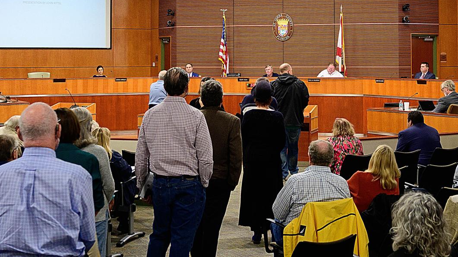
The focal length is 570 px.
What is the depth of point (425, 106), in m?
9.70
